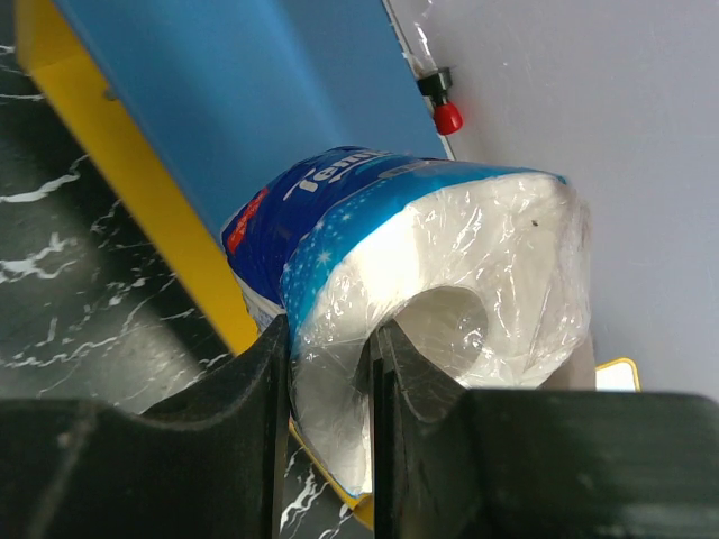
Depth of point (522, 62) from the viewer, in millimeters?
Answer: The depth is 493mm.
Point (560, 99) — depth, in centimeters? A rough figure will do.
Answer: That's 49cm.
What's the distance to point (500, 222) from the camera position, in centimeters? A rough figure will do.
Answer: It's 13cm away.
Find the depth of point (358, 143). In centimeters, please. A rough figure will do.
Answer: About 30cm.
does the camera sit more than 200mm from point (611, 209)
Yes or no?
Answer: Yes
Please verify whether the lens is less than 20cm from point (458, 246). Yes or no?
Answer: Yes
